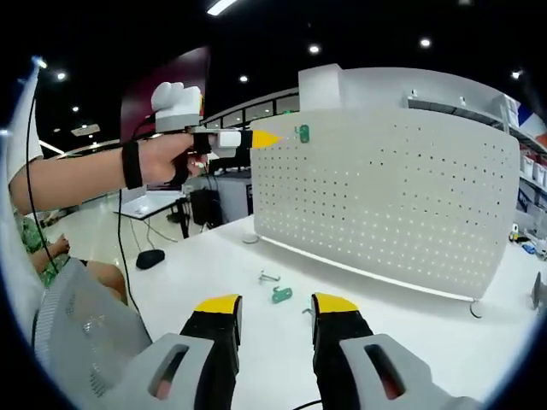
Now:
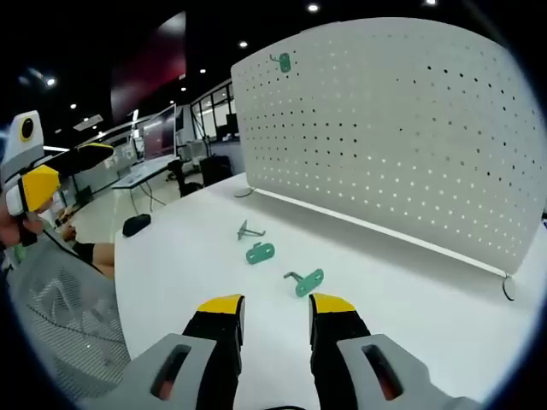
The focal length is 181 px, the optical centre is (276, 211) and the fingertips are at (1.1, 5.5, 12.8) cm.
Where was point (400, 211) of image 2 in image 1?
[384, 261]
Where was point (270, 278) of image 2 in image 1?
[289, 314]
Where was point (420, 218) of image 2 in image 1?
[399, 265]
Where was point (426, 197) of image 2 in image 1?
[405, 251]
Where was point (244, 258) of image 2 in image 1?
[265, 299]
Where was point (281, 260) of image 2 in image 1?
[297, 301]
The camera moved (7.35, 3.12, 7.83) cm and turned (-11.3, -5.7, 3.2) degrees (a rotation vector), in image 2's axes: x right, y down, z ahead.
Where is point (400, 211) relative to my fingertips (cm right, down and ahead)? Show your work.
Same point in image 1: (384, 261)
Lens distortion: too large to triangulate
Estimated depth ≈ 24.7 cm
Right of the camera ≈ 20.3 cm
Down from the camera ≈ 0.0 cm
Offset = (right, down, depth) - fingertips = (20.3, 0.0, 24.7) - (1.1, 5.5, 12.8) = (19.2, -5.5, 11.9) cm
Is that point where the fingertips would close? no
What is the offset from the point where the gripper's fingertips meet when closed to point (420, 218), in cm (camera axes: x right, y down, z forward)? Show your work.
Same point in image 1: (399, 265)
Lens distortion: too large to triangulate
Estimated depth ≈ 22.2 cm
Right of the camera ≈ 23.1 cm
Down from the camera ≈ 1.1 cm
Offset = (right, down, depth) - fingertips = (23.1, 1.1, 22.2) - (1.1, 5.5, 12.8) = (22.0, -4.4, 9.4) cm
Is that point where the fingertips would close? no
